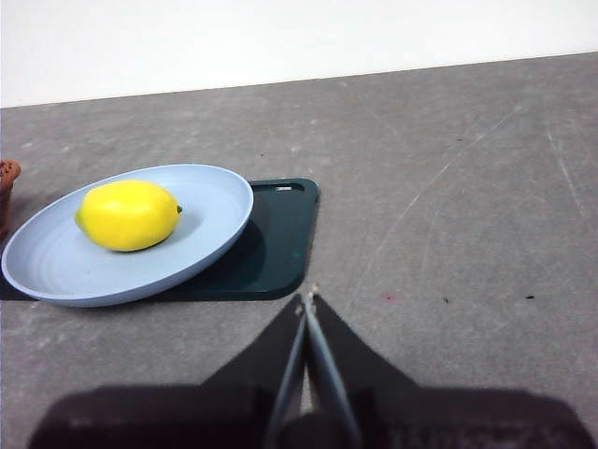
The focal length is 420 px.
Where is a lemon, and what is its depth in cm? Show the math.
Position in the image: (127, 215)
Edges: (127, 180), (127, 252)
Span in pixels = 252 − 180 = 72 px
Real span ≈ 5.8 cm
Distance from the camera = focal length × real span / span in pixels = 420 × 5.8 / 72 = 33.8 cm
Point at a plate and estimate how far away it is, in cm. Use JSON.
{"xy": [210, 210], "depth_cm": 38.5}
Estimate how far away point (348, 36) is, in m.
0.69
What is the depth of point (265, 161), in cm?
48.5
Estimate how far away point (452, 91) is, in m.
0.60
